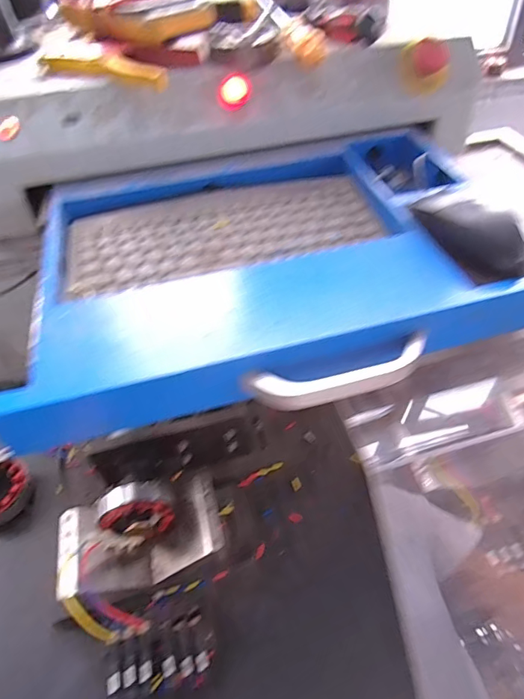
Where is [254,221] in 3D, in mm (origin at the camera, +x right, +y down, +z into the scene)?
(-7, -127, 462)

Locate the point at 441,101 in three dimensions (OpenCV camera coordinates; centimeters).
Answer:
(21.0, -28.8, 53.0)

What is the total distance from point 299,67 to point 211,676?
0.652 meters

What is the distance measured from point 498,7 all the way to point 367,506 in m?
1.365

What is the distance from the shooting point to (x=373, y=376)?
1.081 feet

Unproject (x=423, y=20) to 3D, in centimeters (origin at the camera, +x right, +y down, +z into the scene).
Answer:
(47.2, -95.6, 132.8)

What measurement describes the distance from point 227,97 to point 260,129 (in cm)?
4.7

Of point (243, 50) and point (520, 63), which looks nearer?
point (243, 50)

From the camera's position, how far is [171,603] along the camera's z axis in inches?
20.87

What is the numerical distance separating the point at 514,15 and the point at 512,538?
4.406 ft

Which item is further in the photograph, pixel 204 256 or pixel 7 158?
pixel 7 158

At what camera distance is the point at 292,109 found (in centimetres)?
50.9

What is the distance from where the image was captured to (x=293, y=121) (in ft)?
1.687

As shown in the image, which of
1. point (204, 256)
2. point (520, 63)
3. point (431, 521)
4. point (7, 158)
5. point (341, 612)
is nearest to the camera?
point (204, 256)

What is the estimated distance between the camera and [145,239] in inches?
17.70

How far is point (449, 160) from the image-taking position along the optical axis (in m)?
0.475

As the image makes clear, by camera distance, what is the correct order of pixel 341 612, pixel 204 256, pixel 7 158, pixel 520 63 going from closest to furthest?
pixel 204 256, pixel 7 158, pixel 341 612, pixel 520 63

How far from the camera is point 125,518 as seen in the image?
527mm

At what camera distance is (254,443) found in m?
0.673

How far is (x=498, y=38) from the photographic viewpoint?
1.238 metres

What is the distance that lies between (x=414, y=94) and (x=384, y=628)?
24.23 inches

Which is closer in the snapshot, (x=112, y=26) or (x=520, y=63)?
(x=112, y=26)

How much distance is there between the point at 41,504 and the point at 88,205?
1.349 ft
